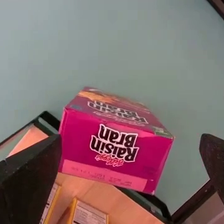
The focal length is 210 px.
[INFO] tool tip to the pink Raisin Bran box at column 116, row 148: 0.02 meters
